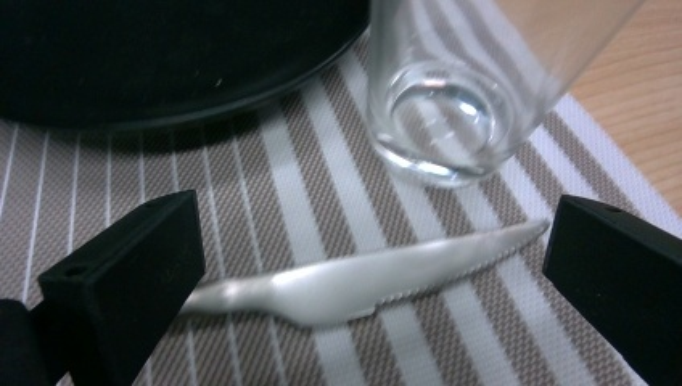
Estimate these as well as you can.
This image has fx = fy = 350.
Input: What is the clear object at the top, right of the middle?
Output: A drinking glass.
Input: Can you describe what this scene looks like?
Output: A silvery knife, a clear glass and a black plate are set out on a striped grey and white placemat. Light wood shows at the right edge beyond the mat. The black fingers of a gripper are on either side of the knife.
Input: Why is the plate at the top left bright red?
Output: It isn't red; it's black.
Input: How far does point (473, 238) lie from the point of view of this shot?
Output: around 12.5 centimeters
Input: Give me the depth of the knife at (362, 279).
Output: around 11.7 centimeters
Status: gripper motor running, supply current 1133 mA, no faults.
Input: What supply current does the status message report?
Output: 1133 mA.
